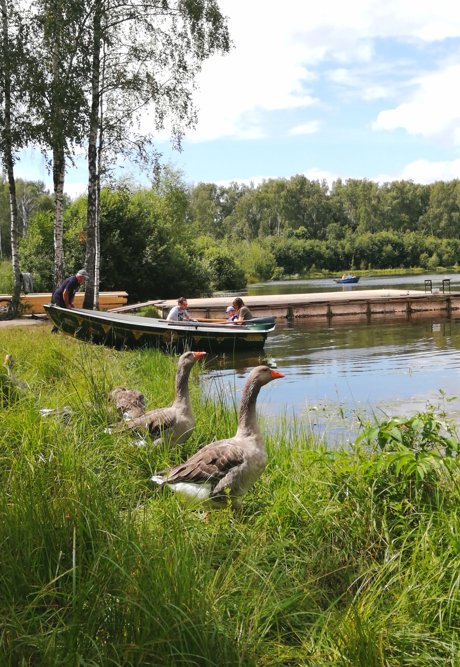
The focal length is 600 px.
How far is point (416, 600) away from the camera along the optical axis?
9.61ft

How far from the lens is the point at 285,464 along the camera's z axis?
487cm

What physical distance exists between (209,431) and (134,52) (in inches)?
611

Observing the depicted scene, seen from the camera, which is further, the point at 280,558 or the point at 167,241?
the point at 167,241

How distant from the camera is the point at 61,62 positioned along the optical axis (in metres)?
16.6

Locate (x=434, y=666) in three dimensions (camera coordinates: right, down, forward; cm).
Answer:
(87, 141, 255)

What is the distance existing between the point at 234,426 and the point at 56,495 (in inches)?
122

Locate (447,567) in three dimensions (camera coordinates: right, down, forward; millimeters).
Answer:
(1097, 1180, 3031)

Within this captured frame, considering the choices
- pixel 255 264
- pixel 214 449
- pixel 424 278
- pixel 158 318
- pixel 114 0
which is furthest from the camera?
pixel 255 264

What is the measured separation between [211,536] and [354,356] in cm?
1363

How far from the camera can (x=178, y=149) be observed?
1909 cm

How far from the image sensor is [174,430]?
5.00 m

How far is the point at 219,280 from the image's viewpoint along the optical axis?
5262 centimetres

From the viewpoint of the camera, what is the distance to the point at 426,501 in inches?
154

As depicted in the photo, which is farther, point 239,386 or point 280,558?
point 239,386

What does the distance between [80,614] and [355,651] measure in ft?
3.64

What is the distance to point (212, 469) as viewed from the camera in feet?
12.9

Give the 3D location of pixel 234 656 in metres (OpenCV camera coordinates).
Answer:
(0.02, 1.22, 2.27)

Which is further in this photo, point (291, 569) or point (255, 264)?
point (255, 264)

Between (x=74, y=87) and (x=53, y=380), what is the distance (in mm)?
11295

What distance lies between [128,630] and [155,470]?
2.38 metres

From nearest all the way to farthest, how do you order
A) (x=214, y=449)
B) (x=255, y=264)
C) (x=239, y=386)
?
(x=214, y=449) → (x=239, y=386) → (x=255, y=264)

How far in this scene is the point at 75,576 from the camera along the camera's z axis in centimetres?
222
